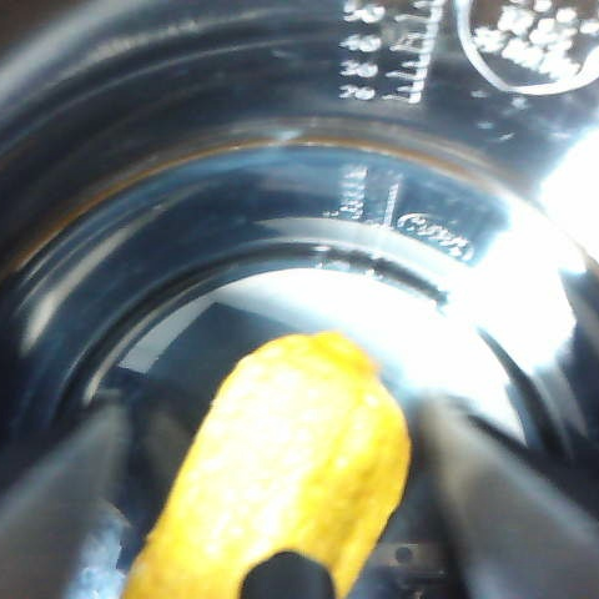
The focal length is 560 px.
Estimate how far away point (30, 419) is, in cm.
13.0
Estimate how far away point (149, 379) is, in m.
0.143
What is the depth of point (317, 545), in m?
0.090
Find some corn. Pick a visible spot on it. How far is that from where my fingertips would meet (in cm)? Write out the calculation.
Where the fingertips would meet: pixel (277, 406), depth ≈ 13.4 cm
Corn: pixel (297, 462), depth ≈ 9.5 cm
Ahead = object depth − fingertip depth = 9.5 − 13.4 = -3.9 cm
Right of the fingertips ≈ 0.3 cm
Down from the fingertips ≈ 0.2 cm
Total distance = √(ahead² + right² + down²) = √((-3.9)² + 0.3² + 0.2²) = 3.9 cm
